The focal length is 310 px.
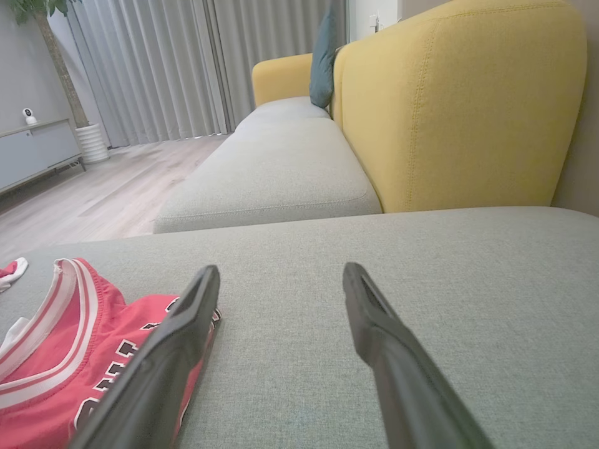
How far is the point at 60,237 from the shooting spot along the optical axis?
151.9 centimetres

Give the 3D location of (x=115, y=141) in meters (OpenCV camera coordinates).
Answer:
(-2.375, -1.070, 3.865)

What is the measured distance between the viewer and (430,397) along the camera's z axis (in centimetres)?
6.0

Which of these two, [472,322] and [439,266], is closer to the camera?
[472,322]

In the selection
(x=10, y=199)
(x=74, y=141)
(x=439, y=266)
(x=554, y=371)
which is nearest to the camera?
(x=554, y=371)

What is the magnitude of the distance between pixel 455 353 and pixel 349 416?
0.108 metres

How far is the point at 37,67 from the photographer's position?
2.775 m

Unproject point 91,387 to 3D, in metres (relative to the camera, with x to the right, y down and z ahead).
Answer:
(-0.162, 0.127, 0.216)

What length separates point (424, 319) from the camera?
0.966ft

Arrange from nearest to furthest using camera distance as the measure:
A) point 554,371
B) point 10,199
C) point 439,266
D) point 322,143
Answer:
1. point 554,371
2. point 439,266
3. point 322,143
4. point 10,199

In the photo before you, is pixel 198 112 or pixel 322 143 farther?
pixel 198 112

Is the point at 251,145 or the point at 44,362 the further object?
the point at 251,145

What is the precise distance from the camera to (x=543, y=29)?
512mm

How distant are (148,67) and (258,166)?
350.2cm

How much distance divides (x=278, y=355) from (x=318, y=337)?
0.041 metres

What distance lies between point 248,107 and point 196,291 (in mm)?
3936

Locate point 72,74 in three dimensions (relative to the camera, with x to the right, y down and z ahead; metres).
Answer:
(-2.452, -1.630, 3.209)

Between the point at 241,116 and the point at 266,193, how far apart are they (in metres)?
3.300

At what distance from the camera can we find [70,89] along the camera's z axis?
9.785 feet

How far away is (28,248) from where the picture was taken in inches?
56.72

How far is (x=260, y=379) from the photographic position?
251mm

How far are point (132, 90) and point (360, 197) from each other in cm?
390.6

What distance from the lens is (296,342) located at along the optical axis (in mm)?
281
